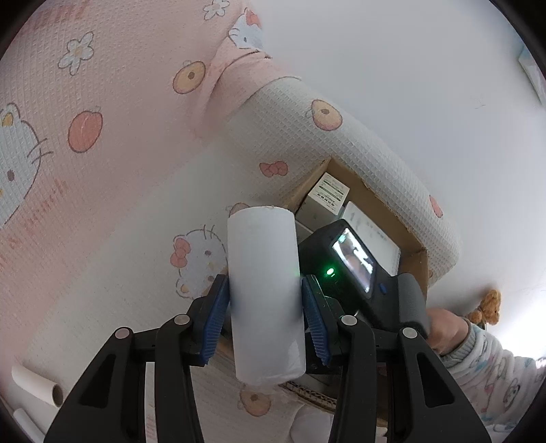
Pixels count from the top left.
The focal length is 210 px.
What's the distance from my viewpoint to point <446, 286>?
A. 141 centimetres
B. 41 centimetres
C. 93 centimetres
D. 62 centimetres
B.
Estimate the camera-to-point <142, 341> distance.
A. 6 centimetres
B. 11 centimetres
A.
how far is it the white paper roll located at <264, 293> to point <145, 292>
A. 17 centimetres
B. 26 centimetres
B.
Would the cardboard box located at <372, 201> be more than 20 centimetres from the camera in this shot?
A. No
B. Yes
B.
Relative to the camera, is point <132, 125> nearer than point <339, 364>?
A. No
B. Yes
A.
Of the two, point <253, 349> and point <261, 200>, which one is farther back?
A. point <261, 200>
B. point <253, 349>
A.
